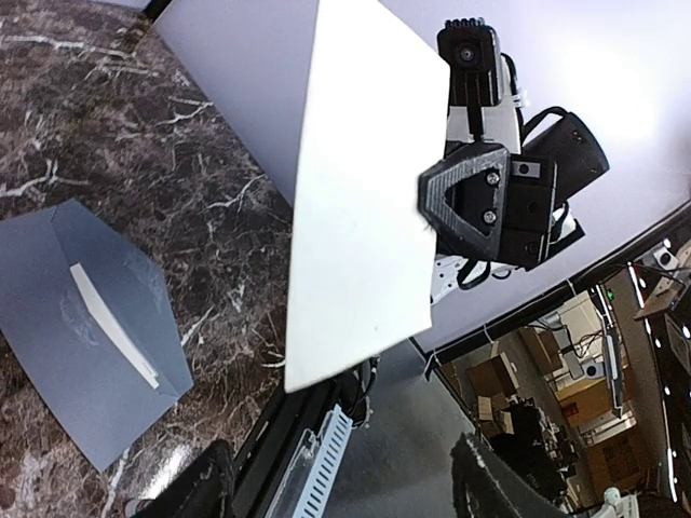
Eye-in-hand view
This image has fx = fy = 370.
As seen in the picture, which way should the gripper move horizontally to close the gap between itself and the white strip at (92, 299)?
left

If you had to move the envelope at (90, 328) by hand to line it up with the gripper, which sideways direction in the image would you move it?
right

